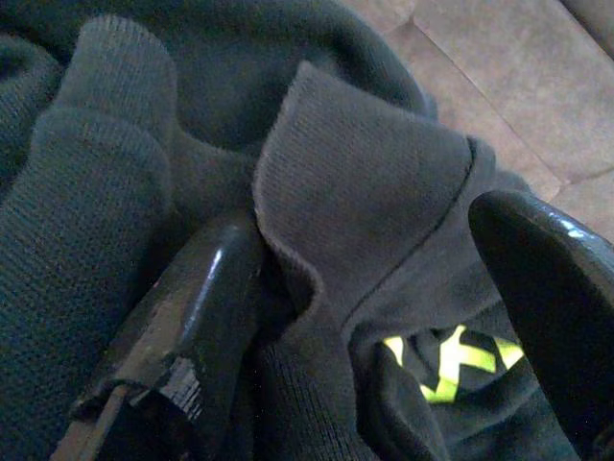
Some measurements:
The range from the camera to the spot at pixel x=496, y=238 is 0.092 m.
The range from the camera to the spot at pixel x=118, y=278 is 0.069 m.
The range from the camera to the spot at pixel x=172, y=242 is 0.086 m.
The range from the camera to the spot at pixel x=302, y=272 is 0.095 m.
The range from the camera to the spot at pixel x=94, y=297 is 0.065 m.
The range from the camera to the spot at pixel x=93, y=20 is 0.083 m.
From the viewpoint of this photo, the spot at pixel x=165, y=24 is 0.095 m away.
